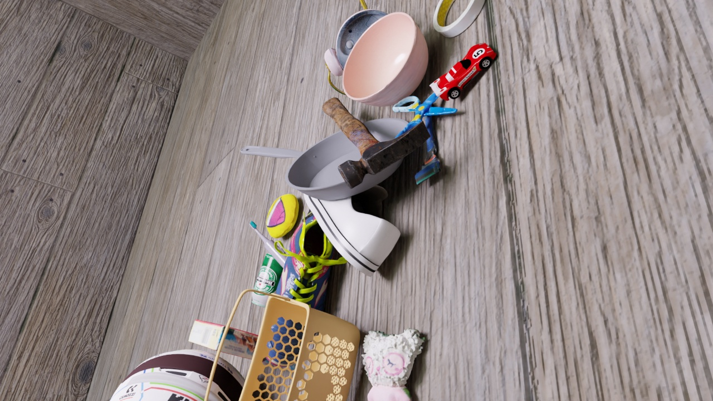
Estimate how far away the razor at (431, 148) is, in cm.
70.9
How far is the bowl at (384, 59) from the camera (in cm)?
80.1
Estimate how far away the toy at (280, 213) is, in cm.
102.6
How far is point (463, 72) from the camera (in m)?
0.672
